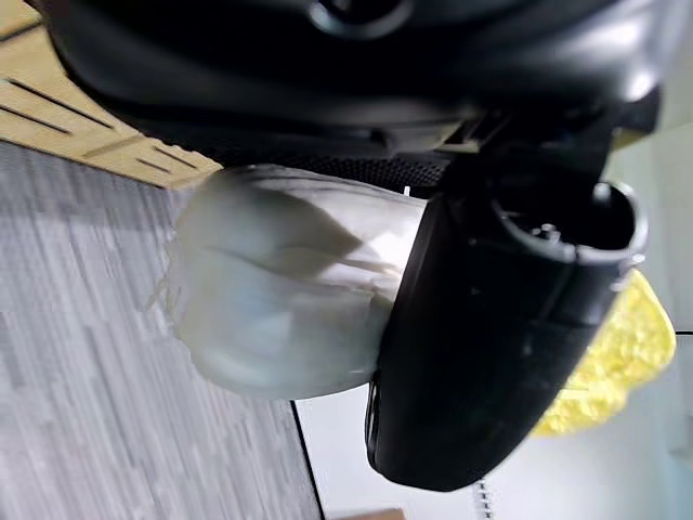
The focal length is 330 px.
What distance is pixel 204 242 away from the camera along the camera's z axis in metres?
0.083

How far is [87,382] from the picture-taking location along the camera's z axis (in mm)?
923

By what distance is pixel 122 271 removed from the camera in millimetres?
1157

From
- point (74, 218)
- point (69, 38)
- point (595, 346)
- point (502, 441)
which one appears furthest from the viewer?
point (74, 218)

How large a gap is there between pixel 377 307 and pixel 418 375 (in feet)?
0.072

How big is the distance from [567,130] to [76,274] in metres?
1.273

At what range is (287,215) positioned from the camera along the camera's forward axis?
8.1 centimetres

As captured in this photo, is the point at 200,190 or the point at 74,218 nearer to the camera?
the point at 200,190

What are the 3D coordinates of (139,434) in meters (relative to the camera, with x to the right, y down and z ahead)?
(-0.712, 0.514, 1.051)

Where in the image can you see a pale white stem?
(283,282)

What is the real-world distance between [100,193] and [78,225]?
0.571 feet

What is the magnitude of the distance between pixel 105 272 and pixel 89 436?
49.6 centimetres

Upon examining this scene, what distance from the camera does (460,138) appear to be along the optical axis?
2.09 inches

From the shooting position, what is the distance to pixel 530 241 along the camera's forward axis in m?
0.048

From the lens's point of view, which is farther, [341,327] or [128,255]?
[128,255]

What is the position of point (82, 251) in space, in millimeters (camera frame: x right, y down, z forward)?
(-860, -68, 1012)

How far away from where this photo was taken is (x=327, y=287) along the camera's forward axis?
8.1cm

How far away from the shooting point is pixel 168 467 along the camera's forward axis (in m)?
1.134
